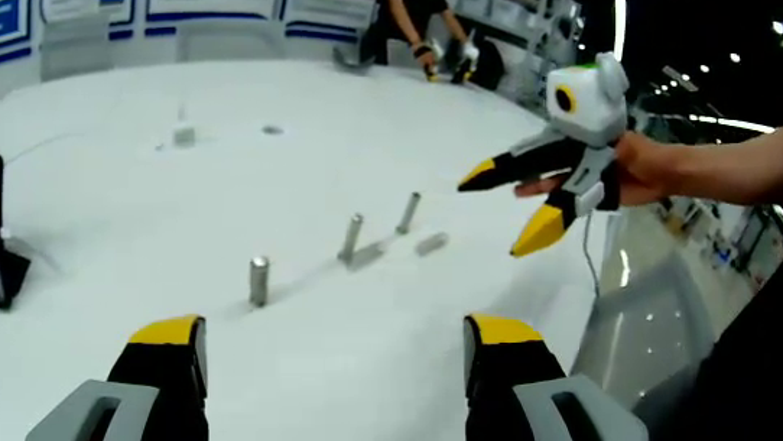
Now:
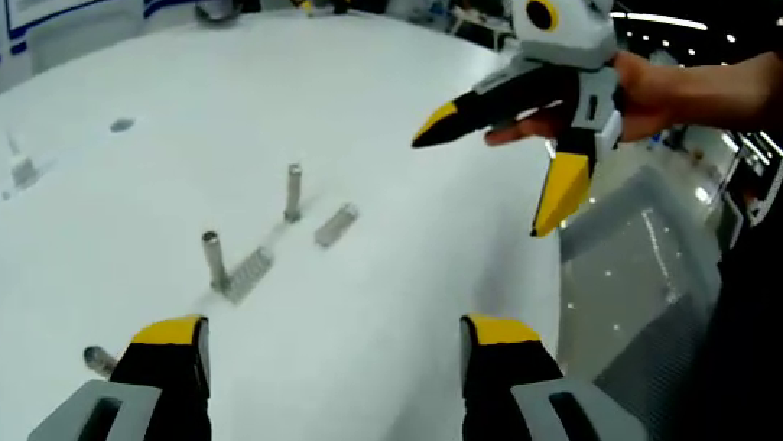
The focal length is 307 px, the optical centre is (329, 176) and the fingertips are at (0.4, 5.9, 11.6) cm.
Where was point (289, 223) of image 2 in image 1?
[399, 234]
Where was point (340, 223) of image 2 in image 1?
[433, 244]
